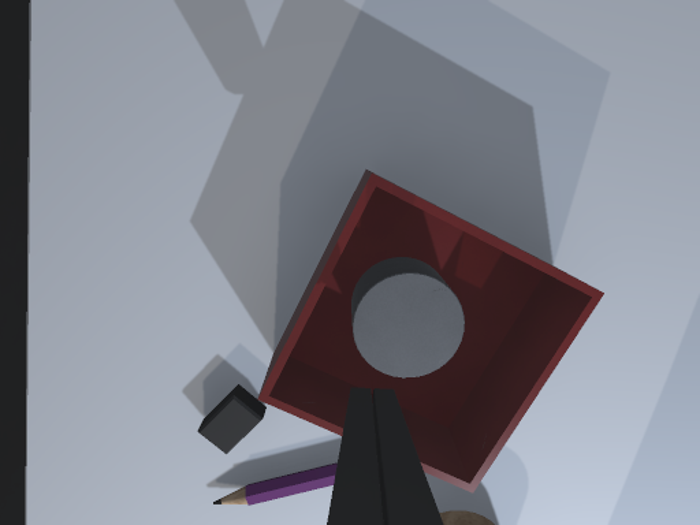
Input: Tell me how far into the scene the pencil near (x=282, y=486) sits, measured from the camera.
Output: 221 mm
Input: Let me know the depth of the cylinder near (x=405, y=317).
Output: 179 mm
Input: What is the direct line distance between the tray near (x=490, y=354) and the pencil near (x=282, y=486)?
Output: 120 mm
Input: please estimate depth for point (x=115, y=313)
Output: 209 mm
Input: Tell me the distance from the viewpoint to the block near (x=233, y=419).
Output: 209 mm
